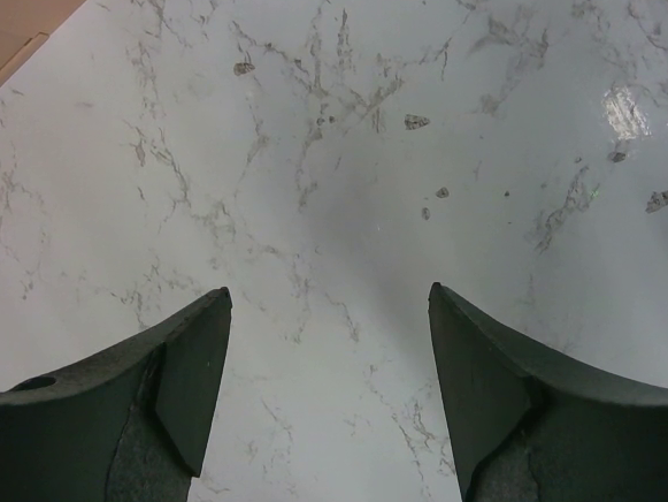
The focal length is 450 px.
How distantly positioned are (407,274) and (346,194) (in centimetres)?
4.8

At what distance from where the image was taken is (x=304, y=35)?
0.201m

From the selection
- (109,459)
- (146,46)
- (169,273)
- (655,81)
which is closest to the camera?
(109,459)

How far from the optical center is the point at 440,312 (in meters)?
0.135

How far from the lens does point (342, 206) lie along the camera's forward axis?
0.706ft

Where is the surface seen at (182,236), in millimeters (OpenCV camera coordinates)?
(-81, -8, 241)

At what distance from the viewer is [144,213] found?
0.798 feet

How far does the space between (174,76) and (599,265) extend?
217mm

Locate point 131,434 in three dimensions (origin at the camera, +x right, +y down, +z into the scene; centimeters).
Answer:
(-3.5, 3.2, 7.8)

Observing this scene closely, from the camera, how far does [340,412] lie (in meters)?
0.242

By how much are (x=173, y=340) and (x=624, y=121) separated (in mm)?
186

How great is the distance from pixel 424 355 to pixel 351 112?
121 millimetres

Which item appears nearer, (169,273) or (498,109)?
(498,109)

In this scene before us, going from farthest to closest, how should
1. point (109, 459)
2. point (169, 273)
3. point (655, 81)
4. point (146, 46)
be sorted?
1. point (169, 273)
2. point (146, 46)
3. point (655, 81)
4. point (109, 459)

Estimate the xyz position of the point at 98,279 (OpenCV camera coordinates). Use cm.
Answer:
(-13.7, 1.6, 26.1)

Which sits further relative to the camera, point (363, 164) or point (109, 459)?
point (363, 164)

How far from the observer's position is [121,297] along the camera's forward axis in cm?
26.0

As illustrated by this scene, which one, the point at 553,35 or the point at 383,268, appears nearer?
the point at 553,35

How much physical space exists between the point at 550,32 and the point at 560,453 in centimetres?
17.1

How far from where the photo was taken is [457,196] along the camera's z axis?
201 millimetres

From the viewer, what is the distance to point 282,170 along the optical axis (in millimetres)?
219

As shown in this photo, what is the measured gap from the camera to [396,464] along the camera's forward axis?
241 mm

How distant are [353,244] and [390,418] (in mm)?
94
